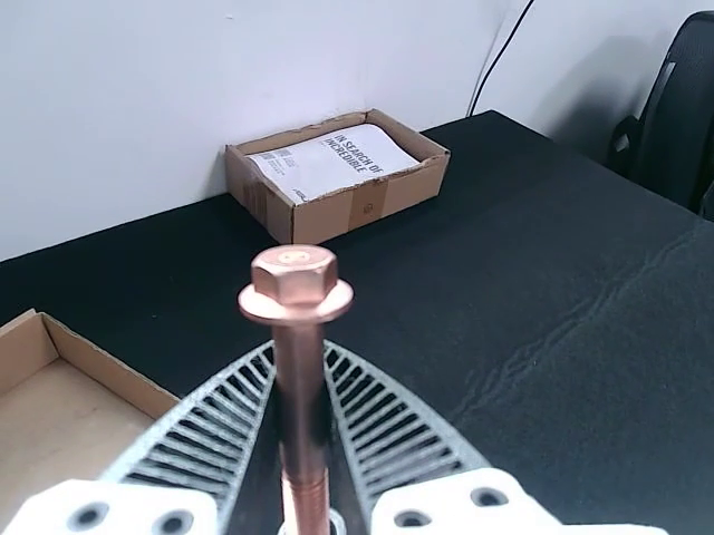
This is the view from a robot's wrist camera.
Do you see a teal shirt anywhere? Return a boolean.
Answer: false
